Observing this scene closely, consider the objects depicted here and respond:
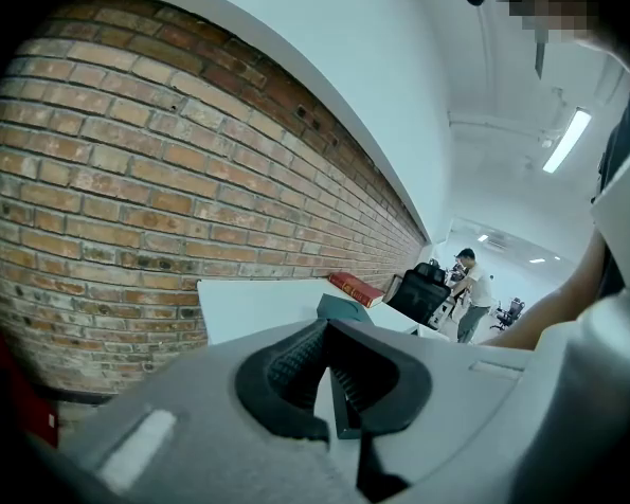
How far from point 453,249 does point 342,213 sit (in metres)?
5.313

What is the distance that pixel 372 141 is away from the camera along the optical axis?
540 mm

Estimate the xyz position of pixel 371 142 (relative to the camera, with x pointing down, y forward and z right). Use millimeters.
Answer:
(-452, 553, 228)

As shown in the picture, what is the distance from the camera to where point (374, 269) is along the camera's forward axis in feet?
4.437

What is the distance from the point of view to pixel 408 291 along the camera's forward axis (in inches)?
58.97

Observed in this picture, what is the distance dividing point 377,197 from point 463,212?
8.805 feet

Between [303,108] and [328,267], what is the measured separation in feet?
2.416

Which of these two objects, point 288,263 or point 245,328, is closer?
point 245,328

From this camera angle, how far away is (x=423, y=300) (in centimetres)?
136.9

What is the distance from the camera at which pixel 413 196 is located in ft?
3.332

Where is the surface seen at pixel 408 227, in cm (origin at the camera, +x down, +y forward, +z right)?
(-27.1, 160.7, 103.8)

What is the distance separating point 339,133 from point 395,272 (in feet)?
5.950

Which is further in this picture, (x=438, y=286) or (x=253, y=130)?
(x=438, y=286)

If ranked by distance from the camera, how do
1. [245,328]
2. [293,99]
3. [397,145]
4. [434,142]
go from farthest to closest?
[434,142]
[397,145]
[293,99]
[245,328]

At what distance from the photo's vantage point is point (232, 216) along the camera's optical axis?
452 millimetres

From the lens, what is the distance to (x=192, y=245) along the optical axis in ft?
1.315

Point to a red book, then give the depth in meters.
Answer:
(356,287), 0.777 meters

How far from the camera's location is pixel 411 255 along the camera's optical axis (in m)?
2.249
